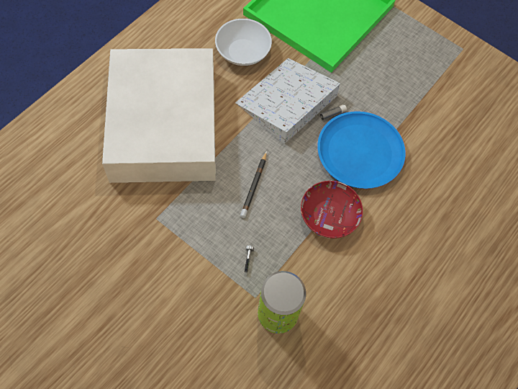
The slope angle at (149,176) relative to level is 90 degrees.
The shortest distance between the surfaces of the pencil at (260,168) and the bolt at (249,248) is 5.5 cm.
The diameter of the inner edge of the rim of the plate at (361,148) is 15.2 cm.
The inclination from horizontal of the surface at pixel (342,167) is 0 degrees.
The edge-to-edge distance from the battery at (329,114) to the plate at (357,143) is 0.9 cm.
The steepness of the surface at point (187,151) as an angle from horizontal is 0 degrees.
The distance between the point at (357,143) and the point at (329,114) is 7.7 cm.
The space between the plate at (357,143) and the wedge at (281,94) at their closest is 3.1 cm.
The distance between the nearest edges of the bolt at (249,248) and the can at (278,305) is 5.1 cm.
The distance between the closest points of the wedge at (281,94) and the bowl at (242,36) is 3.2 cm.
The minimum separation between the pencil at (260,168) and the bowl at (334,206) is 8.7 cm.
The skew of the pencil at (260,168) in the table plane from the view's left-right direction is 72 degrees.
